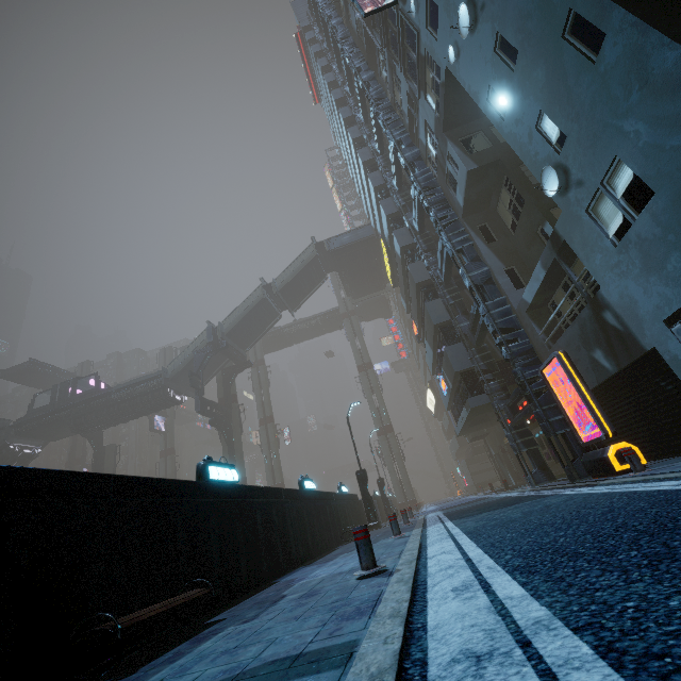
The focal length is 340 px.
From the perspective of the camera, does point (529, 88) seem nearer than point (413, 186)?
Yes

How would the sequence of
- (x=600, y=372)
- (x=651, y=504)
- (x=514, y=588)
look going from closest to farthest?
(x=514, y=588)
(x=651, y=504)
(x=600, y=372)

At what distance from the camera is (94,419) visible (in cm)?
3541

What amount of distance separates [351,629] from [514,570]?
1.44 meters

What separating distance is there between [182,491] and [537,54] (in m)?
13.2

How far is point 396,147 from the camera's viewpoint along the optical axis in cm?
1855

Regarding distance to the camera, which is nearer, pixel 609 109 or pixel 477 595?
pixel 477 595

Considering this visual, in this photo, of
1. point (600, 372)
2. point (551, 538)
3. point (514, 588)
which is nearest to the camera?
point (514, 588)

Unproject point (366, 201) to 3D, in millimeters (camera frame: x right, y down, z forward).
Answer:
(2555, -13611, 33375)

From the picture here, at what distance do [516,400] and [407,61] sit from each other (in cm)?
1889

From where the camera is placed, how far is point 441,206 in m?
15.6

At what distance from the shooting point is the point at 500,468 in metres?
28.4

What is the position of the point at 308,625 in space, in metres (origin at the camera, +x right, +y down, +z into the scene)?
(-0.29, 2.53, 3.03)

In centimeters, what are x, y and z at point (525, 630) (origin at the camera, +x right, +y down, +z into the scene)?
(95, 148, 174)

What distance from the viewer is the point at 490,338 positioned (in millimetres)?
18219

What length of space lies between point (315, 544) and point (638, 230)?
11933mm

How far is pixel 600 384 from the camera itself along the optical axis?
11.3m

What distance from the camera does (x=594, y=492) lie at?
6887 mm

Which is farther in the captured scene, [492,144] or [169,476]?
[169,476]

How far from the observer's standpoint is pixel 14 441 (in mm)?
37344

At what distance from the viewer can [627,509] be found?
4.15m

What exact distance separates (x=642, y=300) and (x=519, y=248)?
877 cm

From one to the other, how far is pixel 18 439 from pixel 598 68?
53.8m
